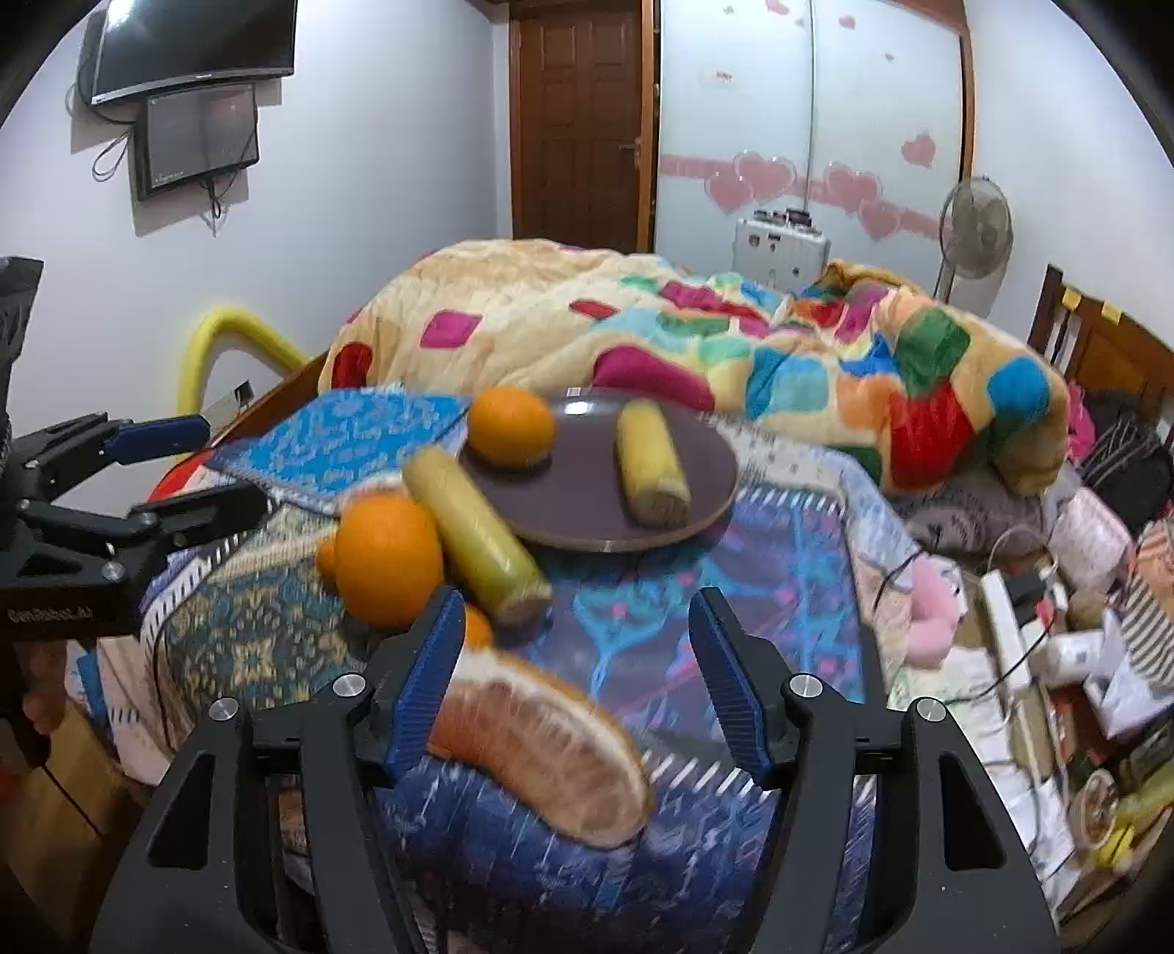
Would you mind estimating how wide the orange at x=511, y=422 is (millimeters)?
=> 60 mm
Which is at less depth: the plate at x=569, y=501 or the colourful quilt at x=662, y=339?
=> the plate
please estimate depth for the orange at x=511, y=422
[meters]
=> 0.296 m
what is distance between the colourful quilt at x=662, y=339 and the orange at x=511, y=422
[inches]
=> 15.1 in
